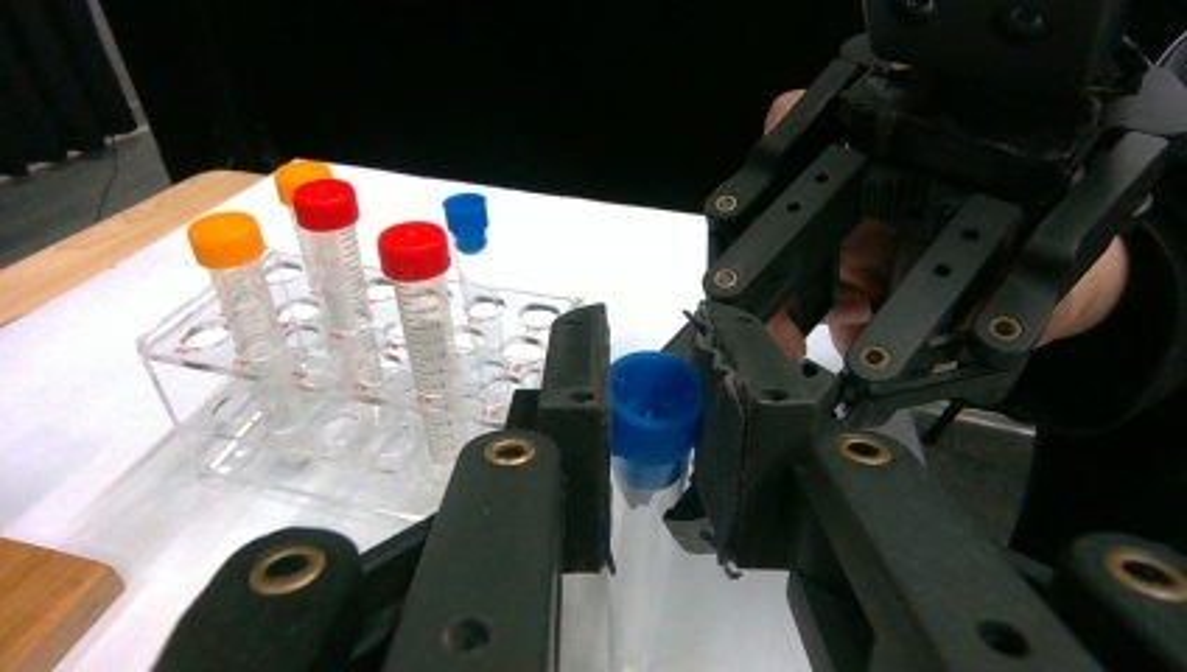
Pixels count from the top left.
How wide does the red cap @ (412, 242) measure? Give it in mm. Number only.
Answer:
20
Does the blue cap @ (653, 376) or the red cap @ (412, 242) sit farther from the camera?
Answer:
red cap
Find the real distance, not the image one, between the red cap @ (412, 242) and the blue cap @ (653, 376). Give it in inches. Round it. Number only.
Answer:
4
